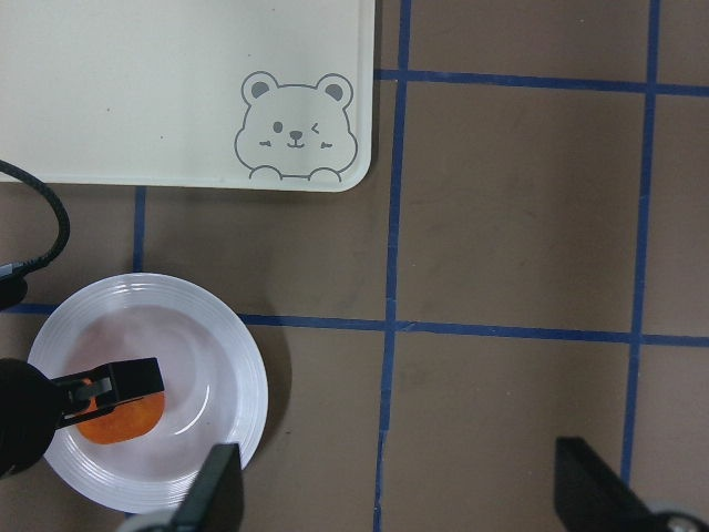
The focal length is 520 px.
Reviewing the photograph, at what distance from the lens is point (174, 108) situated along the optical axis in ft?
1.60

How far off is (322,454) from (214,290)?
192 mm

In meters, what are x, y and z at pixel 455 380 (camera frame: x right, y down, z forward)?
(0.096, 0.112, 0.502)

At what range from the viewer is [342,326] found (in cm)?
50.0

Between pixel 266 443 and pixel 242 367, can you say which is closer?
pixel 242 367

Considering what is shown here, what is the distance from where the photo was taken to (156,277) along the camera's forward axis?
46.6cm

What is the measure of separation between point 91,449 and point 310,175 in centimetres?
33.0

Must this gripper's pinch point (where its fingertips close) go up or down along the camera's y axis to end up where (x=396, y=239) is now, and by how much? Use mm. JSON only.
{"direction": "up", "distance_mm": 83}

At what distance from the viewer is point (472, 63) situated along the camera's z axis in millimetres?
489

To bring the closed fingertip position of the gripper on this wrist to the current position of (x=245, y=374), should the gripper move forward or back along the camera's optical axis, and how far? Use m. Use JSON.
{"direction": "forward", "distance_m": 0.314}

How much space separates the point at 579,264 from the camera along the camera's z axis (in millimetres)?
497

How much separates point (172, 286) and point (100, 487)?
20.1 cm

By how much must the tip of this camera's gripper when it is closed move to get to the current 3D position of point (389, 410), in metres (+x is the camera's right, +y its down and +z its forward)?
(0.020, 0.084, 0.343)

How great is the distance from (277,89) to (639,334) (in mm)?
421

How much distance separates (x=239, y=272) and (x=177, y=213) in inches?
3.22

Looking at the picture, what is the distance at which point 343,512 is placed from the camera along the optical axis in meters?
0.51

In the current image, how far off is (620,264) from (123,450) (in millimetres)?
509

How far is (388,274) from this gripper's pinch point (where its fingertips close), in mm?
342

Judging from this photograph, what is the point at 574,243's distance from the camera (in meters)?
0.50

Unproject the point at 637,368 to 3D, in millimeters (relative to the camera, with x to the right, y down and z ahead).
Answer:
(273, 100, 500)

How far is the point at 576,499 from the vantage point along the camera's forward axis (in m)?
0.13

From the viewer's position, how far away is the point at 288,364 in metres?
0.50

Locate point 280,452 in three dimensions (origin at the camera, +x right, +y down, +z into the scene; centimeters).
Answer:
(-7.5, 18.3, 50.6)
